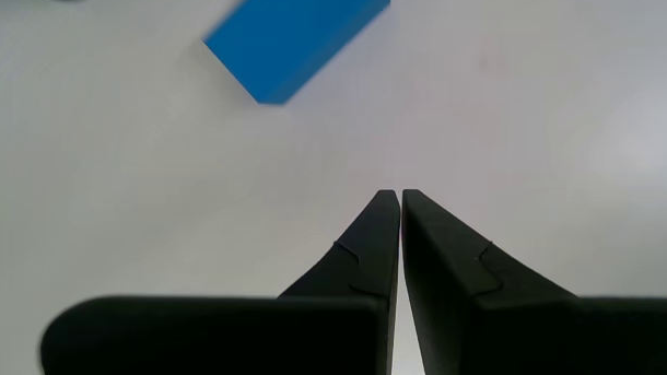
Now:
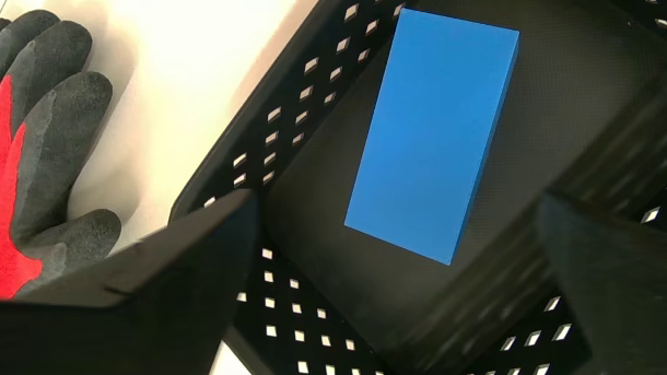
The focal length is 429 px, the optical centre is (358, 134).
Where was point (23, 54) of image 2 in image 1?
out of view
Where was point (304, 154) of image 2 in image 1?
out of view
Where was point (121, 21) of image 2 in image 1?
out of view
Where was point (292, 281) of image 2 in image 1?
out of view
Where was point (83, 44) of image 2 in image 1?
out of view
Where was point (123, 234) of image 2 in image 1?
out of view
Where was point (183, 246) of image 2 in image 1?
on the gripper
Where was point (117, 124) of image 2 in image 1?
out of view
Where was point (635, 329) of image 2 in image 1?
on the gripper
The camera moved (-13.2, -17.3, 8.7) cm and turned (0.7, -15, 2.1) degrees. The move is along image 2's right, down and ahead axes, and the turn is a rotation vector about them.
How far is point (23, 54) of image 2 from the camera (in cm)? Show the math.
Same point in image 1: out of view, so can't triangulate
Depth by eye ≈ 22.6 cm
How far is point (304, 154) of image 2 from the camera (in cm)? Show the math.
Same point in image 1: out of view, so can't triangulate
Depth by eye ≈ 21.4 cm
